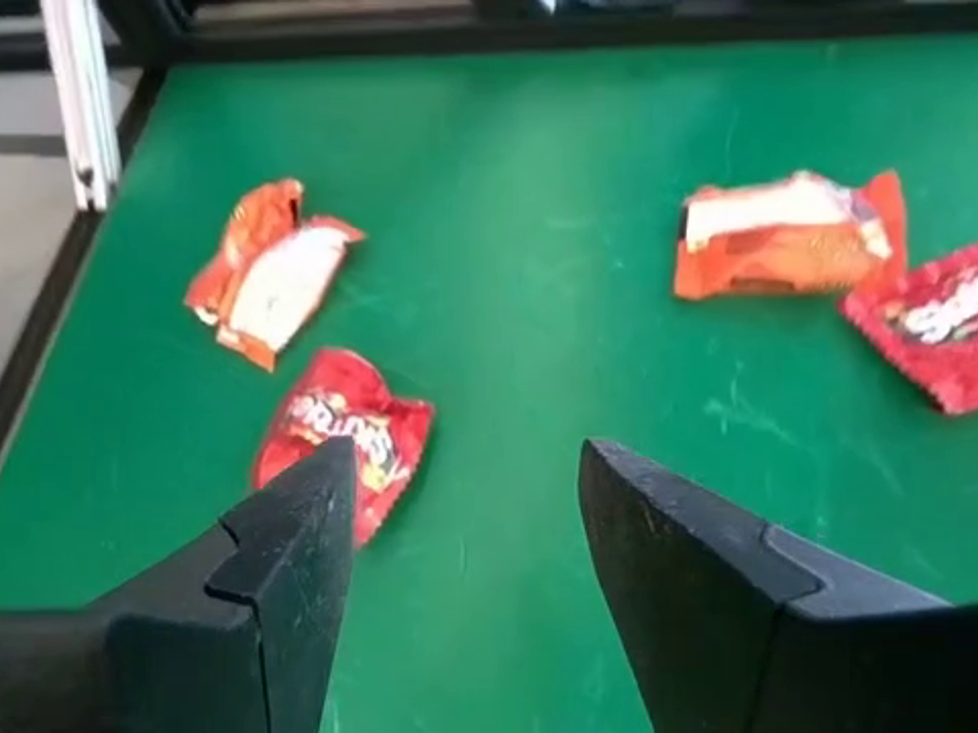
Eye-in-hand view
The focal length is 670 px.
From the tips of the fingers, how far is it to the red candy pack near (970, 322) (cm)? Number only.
23.1
